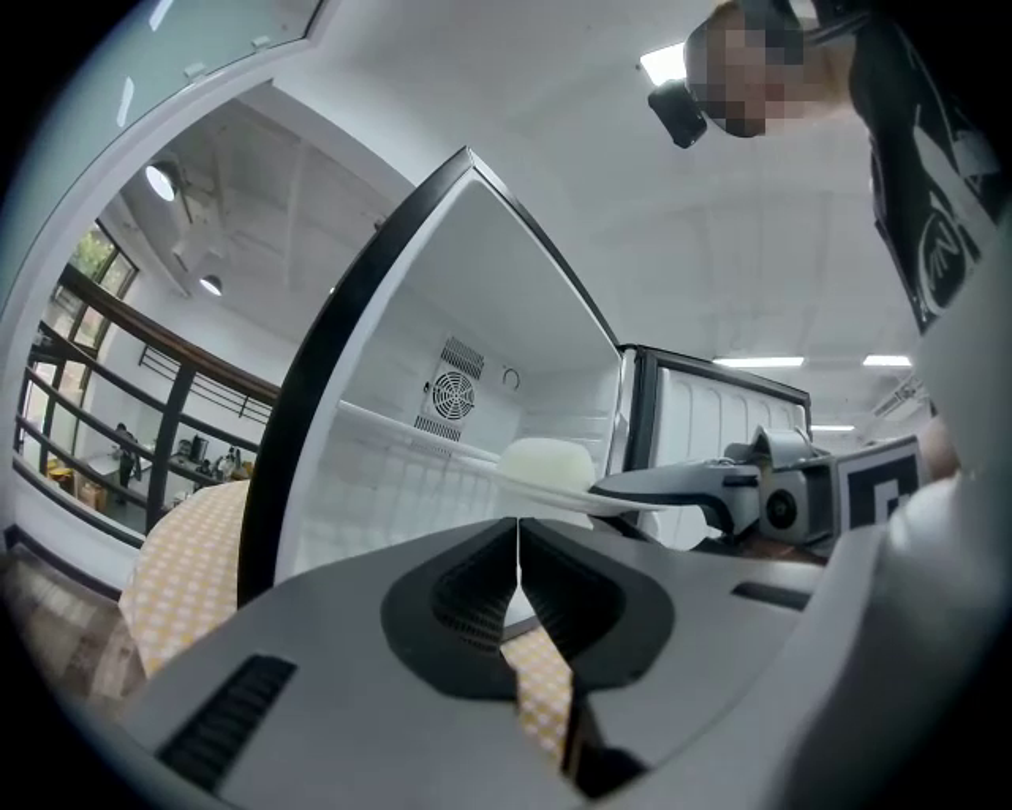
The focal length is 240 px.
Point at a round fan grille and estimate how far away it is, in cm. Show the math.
Pixel: (451, 393)
Endpoints: (453, 372), (453, 420)
Span in the image = 420 − 372 = 48 px
True span ≈ 8.2 cm
Distance from the camera = focal length × true span ÷ span in the image = 240 × 8.2 ÷ 48 = 41.0 cm
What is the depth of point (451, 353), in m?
0.40
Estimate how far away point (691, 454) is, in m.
0.33
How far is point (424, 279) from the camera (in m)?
0.32
